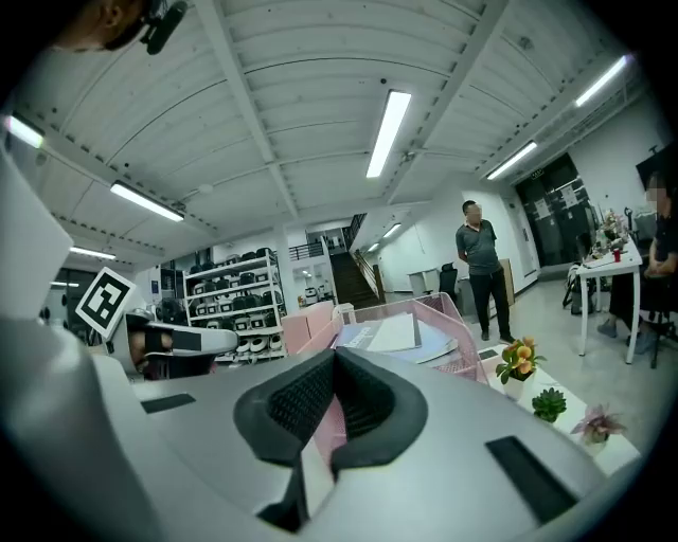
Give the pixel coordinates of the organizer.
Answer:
[456, 319]

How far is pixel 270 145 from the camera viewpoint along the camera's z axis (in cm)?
151.8

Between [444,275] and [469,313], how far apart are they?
88.5 centimetres

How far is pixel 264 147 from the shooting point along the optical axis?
4.623 feet

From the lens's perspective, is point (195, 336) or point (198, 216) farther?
point (198, 216)

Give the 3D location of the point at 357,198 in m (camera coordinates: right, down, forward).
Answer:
(0.423, -1.523, 3.271)

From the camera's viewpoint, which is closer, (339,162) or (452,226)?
(339,162)

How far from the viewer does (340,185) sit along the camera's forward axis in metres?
2.709

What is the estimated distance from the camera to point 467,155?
2.021 metres

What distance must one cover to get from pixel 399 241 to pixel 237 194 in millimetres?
4612

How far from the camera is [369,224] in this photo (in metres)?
4.698

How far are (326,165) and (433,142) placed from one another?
1.681m

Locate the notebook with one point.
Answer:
(399,333)

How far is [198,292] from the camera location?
2760 mm

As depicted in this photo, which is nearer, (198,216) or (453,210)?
(198,216)

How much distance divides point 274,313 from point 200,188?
220.2 centimetres

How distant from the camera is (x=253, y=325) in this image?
2.769m

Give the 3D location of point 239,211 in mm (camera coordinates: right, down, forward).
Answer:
(-1893, -1123, 2724)

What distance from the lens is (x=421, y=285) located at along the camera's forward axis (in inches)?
158.25
